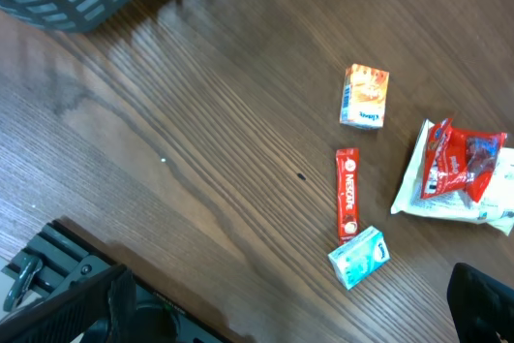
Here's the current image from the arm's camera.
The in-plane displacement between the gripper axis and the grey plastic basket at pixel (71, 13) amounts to 190 millimeters left and 75 millimeters up.
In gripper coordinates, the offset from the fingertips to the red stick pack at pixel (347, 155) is 74 millimeters right, 93 millimeters down and 308 millimeters forward.
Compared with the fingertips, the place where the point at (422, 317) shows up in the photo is lower.
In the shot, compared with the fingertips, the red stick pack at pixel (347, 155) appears higher.
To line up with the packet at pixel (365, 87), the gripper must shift right.
